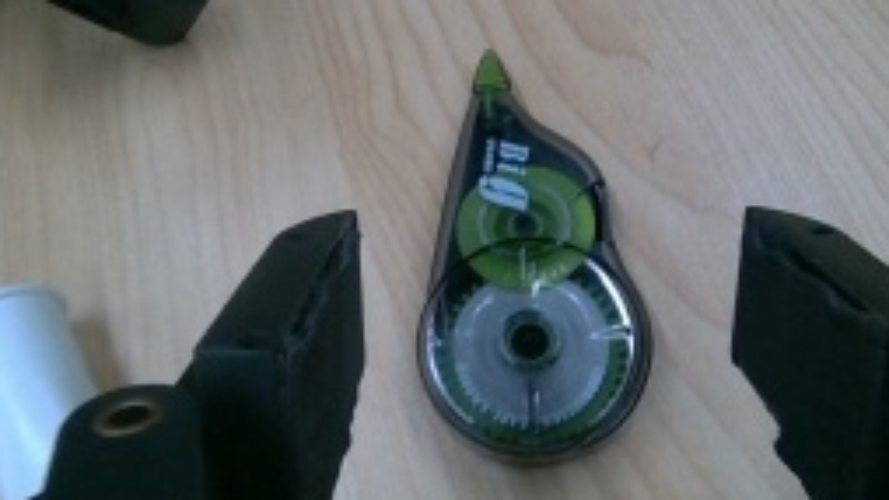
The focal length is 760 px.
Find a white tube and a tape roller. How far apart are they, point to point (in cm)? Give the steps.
White tube: pixel (5, 340), depth ≈ 15.8 cm
Tape roller: pixel (533, 330), depth ≈ 15.9 cm
Difference in the image plane ≈ 11.0 cm
Depth difference = 15.9 − 15.8 = 0.1 cm
Total distance = √(difference in the image plane² + depth difference²) = √(11.0² + 0.1²) = 11.0 cm
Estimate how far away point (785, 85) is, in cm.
19.7
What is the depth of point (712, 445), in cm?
15.9
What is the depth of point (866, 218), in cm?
17.9
